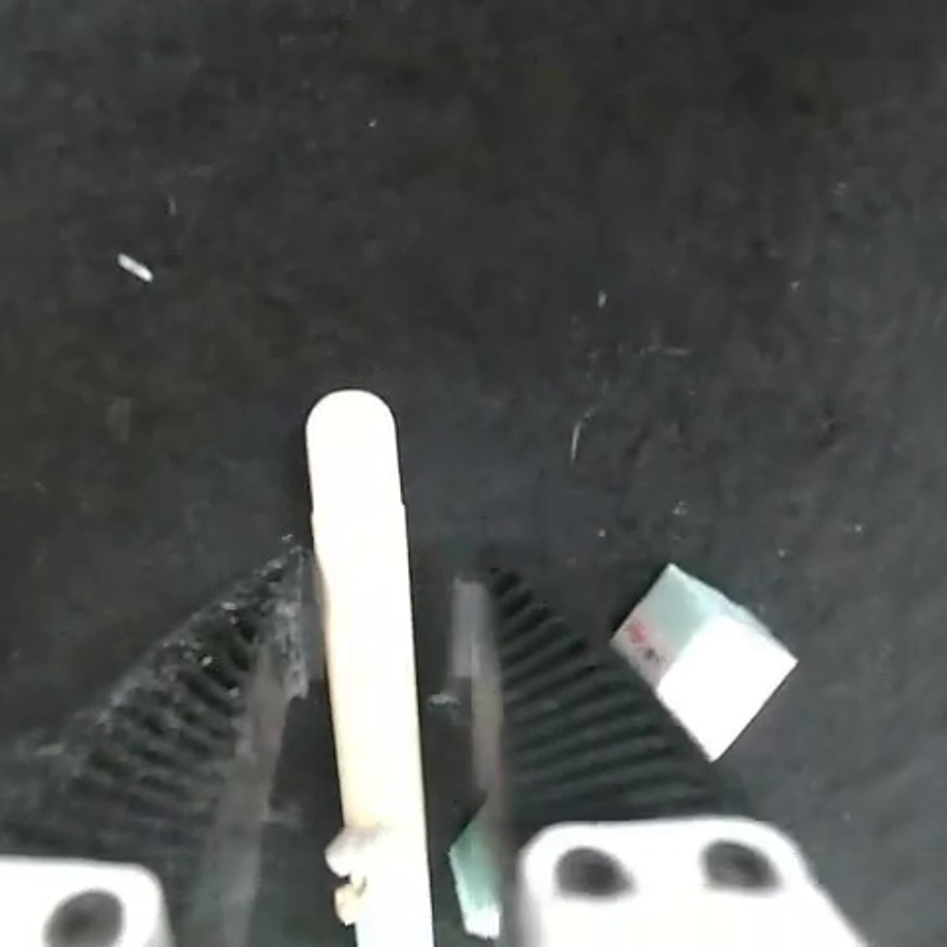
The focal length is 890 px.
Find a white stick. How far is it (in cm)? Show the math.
Pixel: (358, 533)
Edges: (326, 672), (413, 667)
Size in the image = sqrt((413 - 326)**2 + (672 - 667)**2) = 87 px
Real size ~ 1.2 cm
Depth = focal length * real size / size in the image = 890 * 1.2 / 87 = 12.3 cm
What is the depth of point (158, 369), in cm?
11.9
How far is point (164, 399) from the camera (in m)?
0.121
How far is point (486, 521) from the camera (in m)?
0.132
